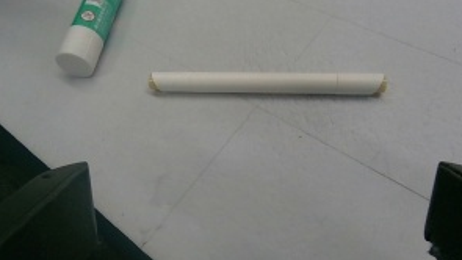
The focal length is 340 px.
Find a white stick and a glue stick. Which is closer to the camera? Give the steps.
White stick: at (331, 83), depth: about 20.2 cm
Glue stick: at (77, 57), depth: about 22.8 cm
Compare the depths: 20.2 < 22.8
Closer to the camera: white stick
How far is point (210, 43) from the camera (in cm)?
24.5
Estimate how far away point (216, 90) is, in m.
0.218
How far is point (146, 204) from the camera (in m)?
0.196
